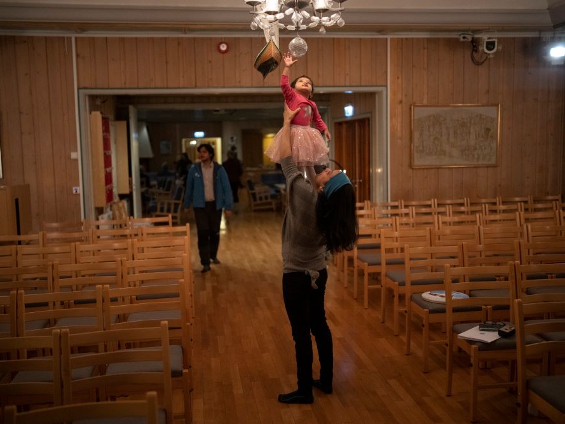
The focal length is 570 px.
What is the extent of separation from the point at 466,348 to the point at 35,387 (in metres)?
2.60

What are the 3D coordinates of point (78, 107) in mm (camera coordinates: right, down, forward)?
(-2846, -1463, 8016)

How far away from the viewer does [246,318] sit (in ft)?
19.1

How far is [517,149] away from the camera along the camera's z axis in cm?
905

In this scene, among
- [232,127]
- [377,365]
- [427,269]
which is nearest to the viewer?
[377,365]

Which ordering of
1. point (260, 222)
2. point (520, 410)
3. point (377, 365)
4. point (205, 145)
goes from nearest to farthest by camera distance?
1. point (520, 410)
2. point (377, 365)
3. point (205, 145)
4. point (260, 222)

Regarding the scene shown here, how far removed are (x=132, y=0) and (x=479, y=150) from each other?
217 inches

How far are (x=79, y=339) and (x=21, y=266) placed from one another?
2.44 metres

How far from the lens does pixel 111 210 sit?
30.5ft

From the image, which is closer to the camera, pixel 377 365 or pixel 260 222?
pixel 377 365

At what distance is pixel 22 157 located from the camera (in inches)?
316

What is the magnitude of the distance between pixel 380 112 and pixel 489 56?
187 cm

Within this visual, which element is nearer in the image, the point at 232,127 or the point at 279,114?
the point at 279,114

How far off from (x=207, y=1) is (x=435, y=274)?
185 inches

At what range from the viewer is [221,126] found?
23491 millimetres

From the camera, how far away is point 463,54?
879 centimetres

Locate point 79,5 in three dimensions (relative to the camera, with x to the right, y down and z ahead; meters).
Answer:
(-2.48, -2.53, 7.03)

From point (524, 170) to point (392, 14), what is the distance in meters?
3.43

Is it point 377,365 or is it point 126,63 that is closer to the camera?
point 377,365

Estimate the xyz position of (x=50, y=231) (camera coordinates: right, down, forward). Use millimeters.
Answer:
(-3239, 275, 8025)

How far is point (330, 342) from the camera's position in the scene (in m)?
3.85

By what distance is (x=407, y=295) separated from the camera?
4673mm

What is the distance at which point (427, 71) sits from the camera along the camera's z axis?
8736 millimetres
